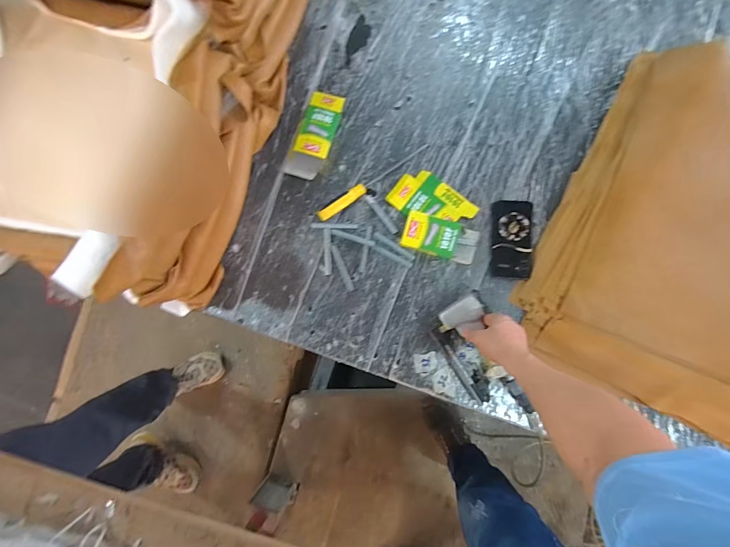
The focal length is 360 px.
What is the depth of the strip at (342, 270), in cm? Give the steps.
Endpoints: (331, 244), (352, 291)
Actual span ≈ 11.2 cm
Span in pixels = √((352 - 331)² + (291 - 244)²) = 51 px
Distance = focal length × actual span / span in pixels = 360 × 11.2 / 51 = 79.1 cm
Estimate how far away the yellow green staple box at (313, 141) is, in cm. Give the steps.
Endpoints: (332, 94), (298, 177)
Actual span ≈ 20.0 cm
Span in pixels = √((332 - 298)² + (177 - 94)²) = 90 px
Distance = focal length × actual span / span in pixels = 360 × 20.0 / 90 = 80.0 cm
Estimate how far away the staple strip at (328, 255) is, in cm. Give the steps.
Endpoints: (327, 228), (327, 275)
Actual span ≈ 10.4 cm
Span in pixels = 275 - 228 = 47 px
Distance = focal length × actual span / span in pixels = 360 × 10.4 / 47 = 79.7 cm
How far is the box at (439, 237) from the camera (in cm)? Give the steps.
Endpoints: (403, 228), (476, 248)
Actual span ≈ 15.9 cm
Span in pixels = √((476 - 403)² + (248 - 228)²) = 76 px
Distance = focal length × actual span / span in pixels = 360 × 15.9 / 76 = 75.3 cm
